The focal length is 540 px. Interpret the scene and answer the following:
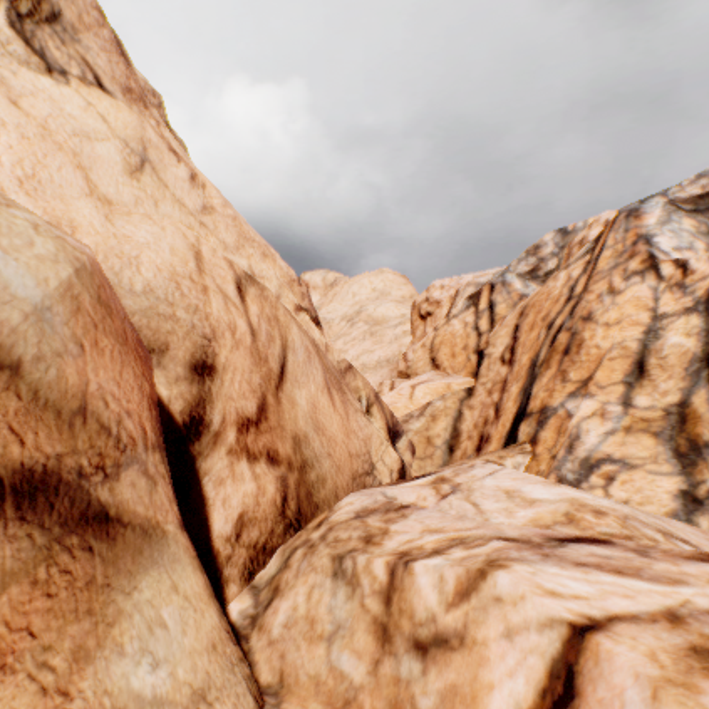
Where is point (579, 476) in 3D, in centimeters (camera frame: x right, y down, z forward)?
(544, 307, 1337)

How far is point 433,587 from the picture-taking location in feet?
13.0

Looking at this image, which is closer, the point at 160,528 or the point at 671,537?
the point at 160,528

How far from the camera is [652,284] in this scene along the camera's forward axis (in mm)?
15273

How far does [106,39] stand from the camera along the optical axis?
10432 mm

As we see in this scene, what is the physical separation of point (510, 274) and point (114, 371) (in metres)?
31.2

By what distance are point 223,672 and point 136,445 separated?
2.01 m

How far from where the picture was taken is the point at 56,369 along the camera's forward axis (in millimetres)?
3948

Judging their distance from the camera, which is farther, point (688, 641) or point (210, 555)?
point (210, 555)

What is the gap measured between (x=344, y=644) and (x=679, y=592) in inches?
98.9

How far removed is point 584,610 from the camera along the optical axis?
3197mm

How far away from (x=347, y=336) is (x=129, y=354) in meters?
40.8

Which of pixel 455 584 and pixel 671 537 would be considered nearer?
pixel 455 584

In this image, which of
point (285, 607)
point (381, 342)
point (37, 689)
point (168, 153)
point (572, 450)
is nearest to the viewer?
point (37, 689)

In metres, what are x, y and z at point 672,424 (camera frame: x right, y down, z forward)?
(7.25, 1.70, 12.83)

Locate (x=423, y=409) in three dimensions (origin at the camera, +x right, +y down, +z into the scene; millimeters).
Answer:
(3163, 2751, 25689)

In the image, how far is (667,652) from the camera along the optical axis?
286cm

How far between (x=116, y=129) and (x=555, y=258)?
28.7 meters

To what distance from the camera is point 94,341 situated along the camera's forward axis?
4.28 m

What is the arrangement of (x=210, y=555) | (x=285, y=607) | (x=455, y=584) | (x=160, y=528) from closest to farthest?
(x=455, y=584)
(x=160, y=528)
(x=285, y=607)
(x=210, y=555)

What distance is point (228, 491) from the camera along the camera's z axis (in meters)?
6.34

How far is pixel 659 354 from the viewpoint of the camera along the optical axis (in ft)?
46.1

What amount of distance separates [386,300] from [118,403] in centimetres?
4512
